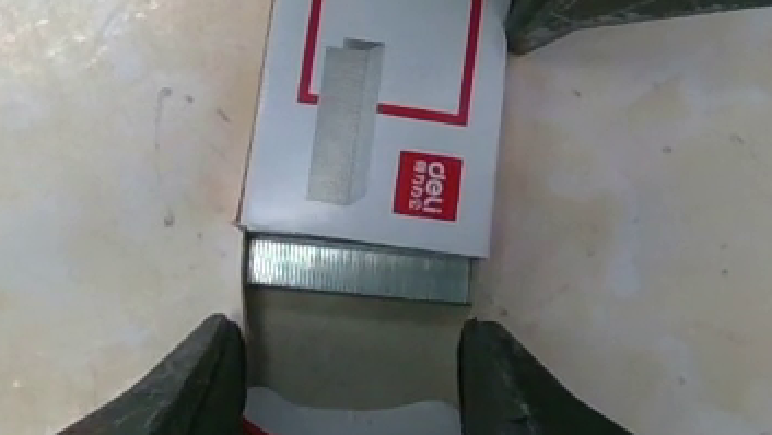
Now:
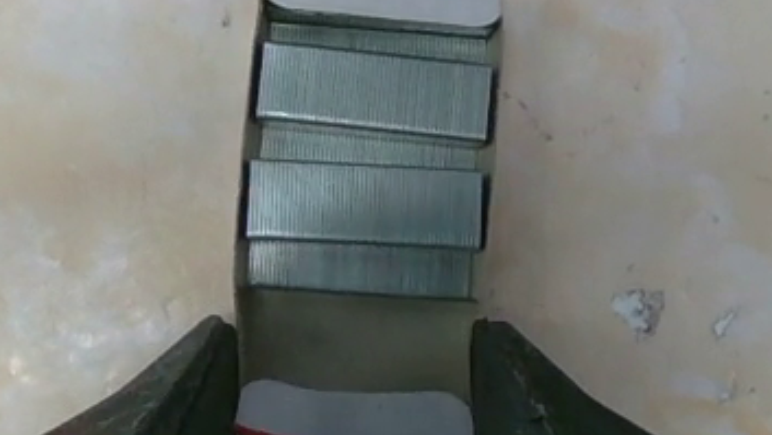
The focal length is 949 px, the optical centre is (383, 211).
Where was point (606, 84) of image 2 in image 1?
[560, 252]
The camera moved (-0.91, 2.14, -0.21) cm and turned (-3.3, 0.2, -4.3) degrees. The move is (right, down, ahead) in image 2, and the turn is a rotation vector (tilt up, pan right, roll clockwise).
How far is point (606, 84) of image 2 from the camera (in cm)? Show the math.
Same point in image 1: (560, 252)
Lens distortion: small
Without the rotation = (560, 252) rotated by (3.3, -0.2, 4.3) degrees = (555, 210)
Shift in y = 210 - 84 = 126 px
Pixels from centre = 210 - 211 = -1 px
Depth = (focal length * move down - pixels from centre * move ahead) / shift = (949 * 2.14 - (-1) * (-0.21)) / 126 = (2030.86 - 0.21) / 126 = 2030.65 / 126 = 16.1 cm
